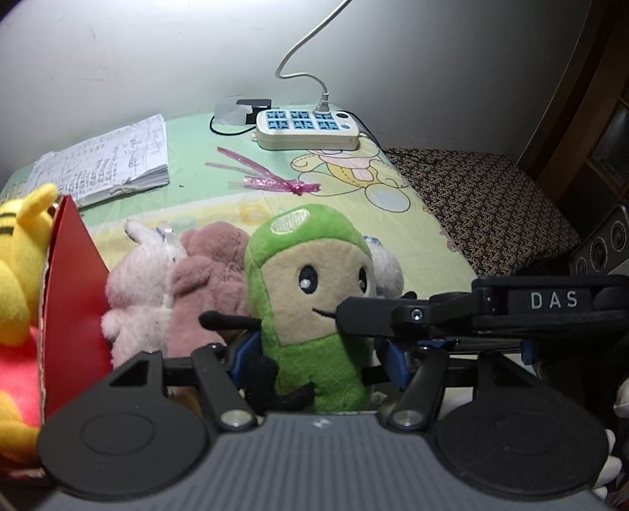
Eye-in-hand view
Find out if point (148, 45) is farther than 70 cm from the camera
Nope.
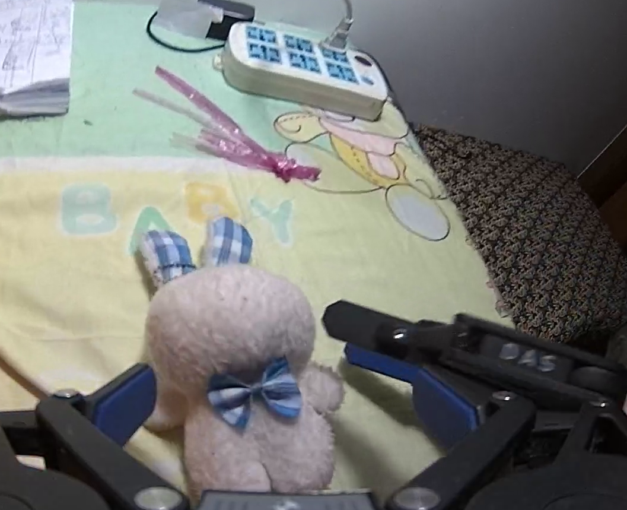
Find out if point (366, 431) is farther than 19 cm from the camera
Yep.
